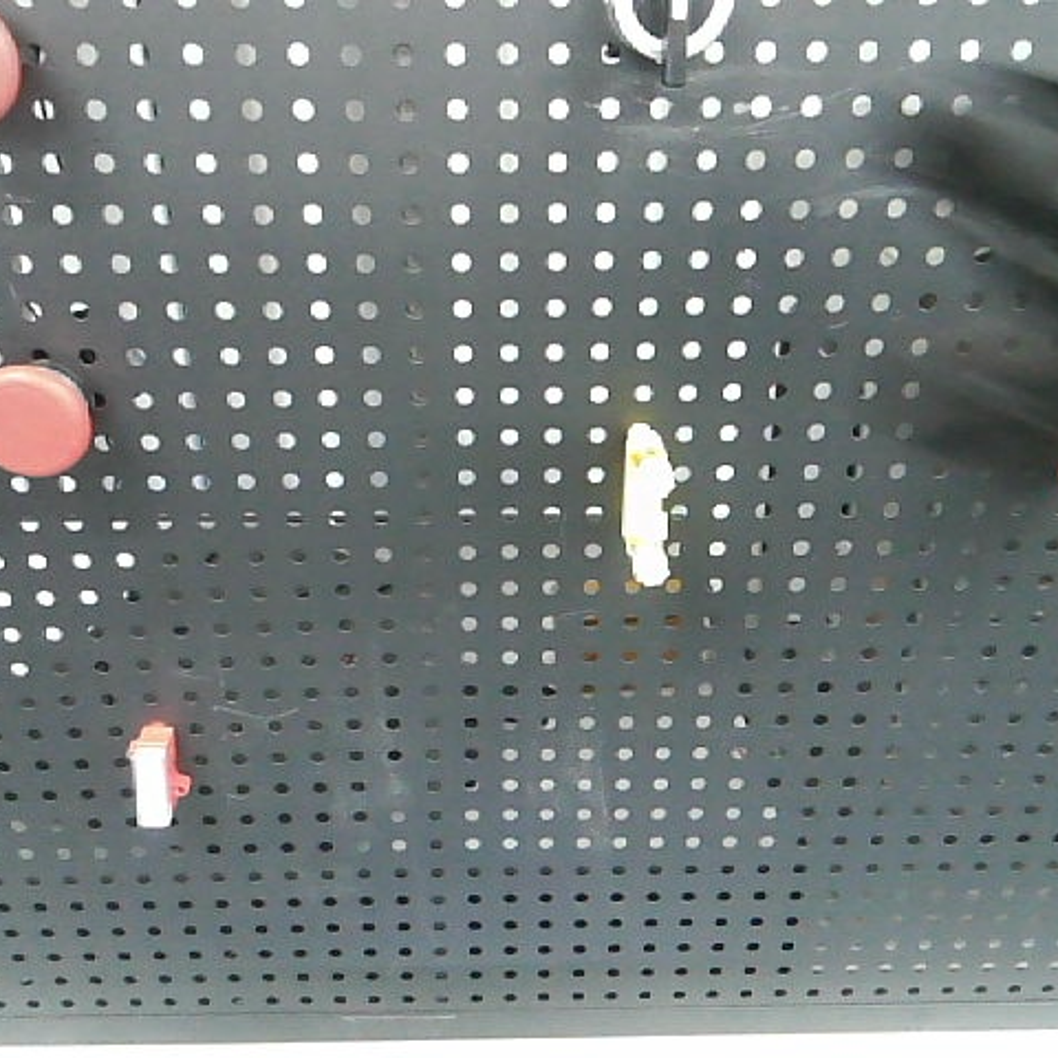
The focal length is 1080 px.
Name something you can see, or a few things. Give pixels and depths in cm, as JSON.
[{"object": "black perforated pegboard panel", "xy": [327, 516], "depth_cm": 39.9}]
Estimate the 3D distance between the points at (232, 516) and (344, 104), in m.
0.149
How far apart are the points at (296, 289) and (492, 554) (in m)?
0.121
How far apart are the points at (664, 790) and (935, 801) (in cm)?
11.7
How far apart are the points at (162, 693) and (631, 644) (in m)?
0.188
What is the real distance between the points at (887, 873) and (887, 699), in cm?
9.3
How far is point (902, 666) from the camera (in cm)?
43.5
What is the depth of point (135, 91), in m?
0.336
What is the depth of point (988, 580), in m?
0.421
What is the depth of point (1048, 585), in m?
0.421
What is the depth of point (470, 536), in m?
0.407
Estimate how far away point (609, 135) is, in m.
0.343
